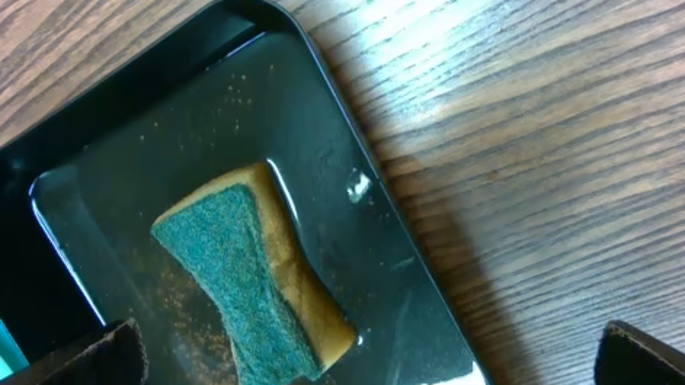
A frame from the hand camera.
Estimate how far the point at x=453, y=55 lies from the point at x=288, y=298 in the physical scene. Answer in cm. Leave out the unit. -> 12.2
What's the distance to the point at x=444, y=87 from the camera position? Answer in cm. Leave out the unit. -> 19.1
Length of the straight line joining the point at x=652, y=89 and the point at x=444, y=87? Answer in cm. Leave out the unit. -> 7.9
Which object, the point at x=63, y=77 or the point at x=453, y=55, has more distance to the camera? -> point at x=63, y=77
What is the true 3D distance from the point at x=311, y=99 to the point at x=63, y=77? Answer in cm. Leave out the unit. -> 12.7
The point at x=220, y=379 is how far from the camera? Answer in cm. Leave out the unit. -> 25.2
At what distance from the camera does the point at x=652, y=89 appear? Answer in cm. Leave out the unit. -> 17.3
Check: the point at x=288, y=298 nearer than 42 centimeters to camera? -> yes
